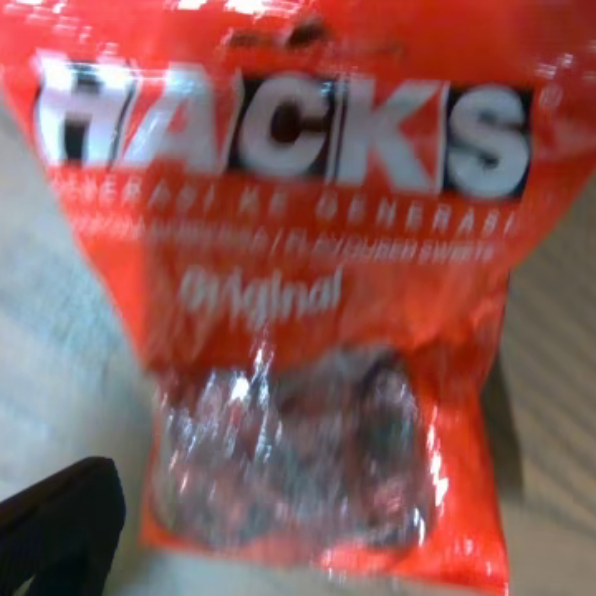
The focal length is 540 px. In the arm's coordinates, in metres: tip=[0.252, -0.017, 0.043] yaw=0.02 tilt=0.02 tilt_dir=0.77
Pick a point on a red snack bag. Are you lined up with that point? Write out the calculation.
Red snack bag: pixel (318, 156)
Spot straight below the gripper: (359, 398)
Offset right in the image ≈ -0.007 m
Offset up in the image ≈ 0.054 m
Image right, in the arm's axes = (cos(yaw), sin(yaw)) = (cos(0.02), sin(0.02)) = (1.000, 0.020)
Image up, in the arm's axes = (-sin(yaw), cos(yaw)) = (-0.020, 1.000)
Move = offset right · image right + offset up · image up = -0.007 · (1.000, 0.020) + 0.054 · (-0.020, 1.000) = (-0.008, 0.054) m
Goal = tip + move = (0.252, -0.017) + (-0.008, 0.054) = (0.244, 0.037) m
Distance to move = √((-0.008)² + 0.054²) = 0.055 m
Lined up (within 0.02 m)? 0.055 ≥ 0.02, so no
